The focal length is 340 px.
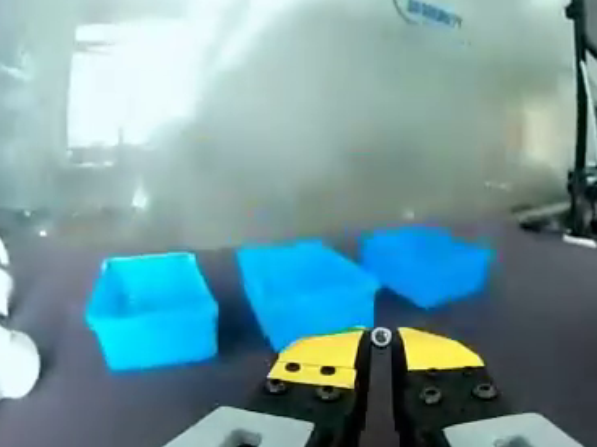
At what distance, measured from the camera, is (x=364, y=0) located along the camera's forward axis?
2.045ft

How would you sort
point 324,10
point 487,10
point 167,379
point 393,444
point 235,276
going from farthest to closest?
point 487,10, point 324,10, point 235,276, point 167,379, point 393,444

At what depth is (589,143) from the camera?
2.174ft

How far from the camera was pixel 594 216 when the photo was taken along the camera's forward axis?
1.743 ft

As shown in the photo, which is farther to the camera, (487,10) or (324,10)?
(487,10)

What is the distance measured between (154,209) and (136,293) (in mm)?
229

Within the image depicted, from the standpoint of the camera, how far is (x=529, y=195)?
3.222 feet

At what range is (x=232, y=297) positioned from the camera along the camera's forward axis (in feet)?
1.45

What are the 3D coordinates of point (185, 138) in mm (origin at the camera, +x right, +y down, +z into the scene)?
(-207, -142, 576)

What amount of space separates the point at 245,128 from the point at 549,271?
0.58 m

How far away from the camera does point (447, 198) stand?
831mm

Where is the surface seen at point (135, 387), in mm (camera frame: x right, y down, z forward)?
(-150, 143, 252)

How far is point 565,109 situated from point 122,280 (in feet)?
4.88

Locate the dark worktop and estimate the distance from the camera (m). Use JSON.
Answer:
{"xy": [584, 344], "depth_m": 0.241}

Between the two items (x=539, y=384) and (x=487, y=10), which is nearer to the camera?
(x=539, y=384)

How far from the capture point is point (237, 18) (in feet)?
1.80

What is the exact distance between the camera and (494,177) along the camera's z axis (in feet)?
2.91

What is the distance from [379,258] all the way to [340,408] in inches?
15.52
